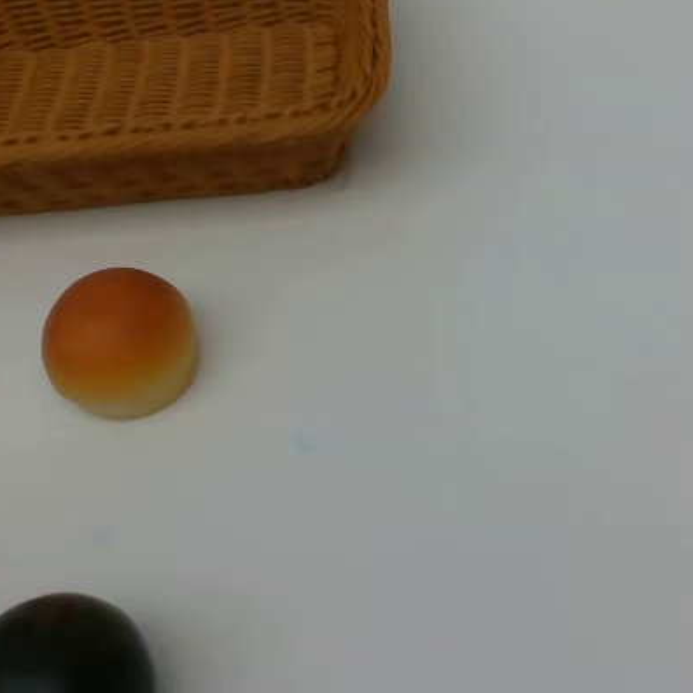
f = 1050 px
Query: Estimate the left/right move needed to align the gripper with the peach located at 119,343.
[a] 3.7 in right
[b] 3.7 in left
Result: [b]
